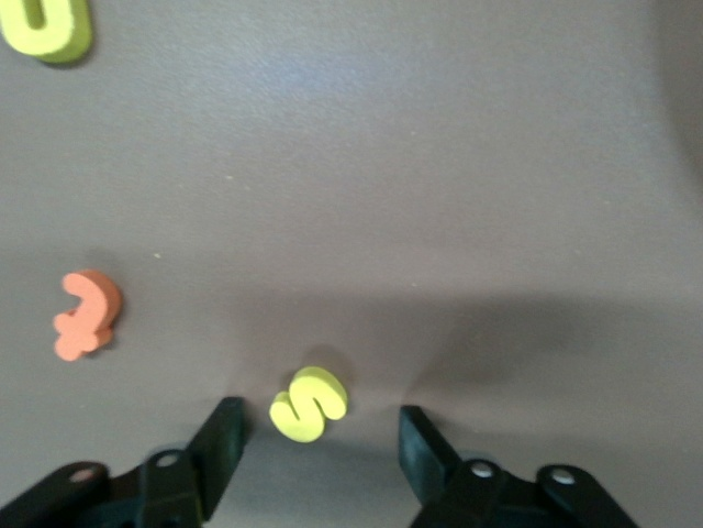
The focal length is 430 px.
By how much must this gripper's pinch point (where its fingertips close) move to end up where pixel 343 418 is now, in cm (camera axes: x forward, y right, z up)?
(-1.4, 0.7, 0.6)

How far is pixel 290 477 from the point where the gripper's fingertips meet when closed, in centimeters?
2.4

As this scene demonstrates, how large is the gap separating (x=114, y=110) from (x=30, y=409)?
0.380 ft

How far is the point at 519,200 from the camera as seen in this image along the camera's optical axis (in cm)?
13.3

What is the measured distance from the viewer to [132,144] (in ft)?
0.459

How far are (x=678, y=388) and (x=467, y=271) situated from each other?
0.080m

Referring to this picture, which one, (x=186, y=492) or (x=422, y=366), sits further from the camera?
(x=422, y=366)

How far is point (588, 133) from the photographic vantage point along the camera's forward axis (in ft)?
0.420

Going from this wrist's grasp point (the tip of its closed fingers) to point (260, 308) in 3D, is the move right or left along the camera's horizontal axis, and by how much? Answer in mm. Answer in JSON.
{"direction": "left", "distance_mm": 21}

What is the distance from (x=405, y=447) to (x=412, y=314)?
0.145 ft

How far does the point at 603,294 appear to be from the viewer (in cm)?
13.5

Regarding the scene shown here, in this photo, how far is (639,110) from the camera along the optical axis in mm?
126

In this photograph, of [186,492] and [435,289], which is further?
[435,289]

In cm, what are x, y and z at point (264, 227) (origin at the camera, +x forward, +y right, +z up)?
(14.1, -3.0, 1.3)

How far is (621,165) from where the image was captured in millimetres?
129

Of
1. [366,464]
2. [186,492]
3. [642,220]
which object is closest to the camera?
[186,492]

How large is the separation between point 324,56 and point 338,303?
0.078 m

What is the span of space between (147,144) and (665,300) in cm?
17.5

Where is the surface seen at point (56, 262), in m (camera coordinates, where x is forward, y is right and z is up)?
(0.149, -0.105, 0.001)

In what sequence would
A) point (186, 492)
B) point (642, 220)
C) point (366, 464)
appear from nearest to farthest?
point (186, 492) < point (642, 220) < point (366, 464)

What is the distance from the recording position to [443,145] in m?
0.132

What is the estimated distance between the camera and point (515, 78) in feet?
0.418

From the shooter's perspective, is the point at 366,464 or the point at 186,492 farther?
the point at 366,464

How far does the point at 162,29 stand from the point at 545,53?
0.119 meters

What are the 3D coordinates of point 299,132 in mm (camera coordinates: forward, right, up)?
(135, -17, 42)

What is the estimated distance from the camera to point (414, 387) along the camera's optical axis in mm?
145

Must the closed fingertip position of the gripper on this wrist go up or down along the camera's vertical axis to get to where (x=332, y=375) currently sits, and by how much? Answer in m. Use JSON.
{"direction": "up", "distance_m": 0.022}
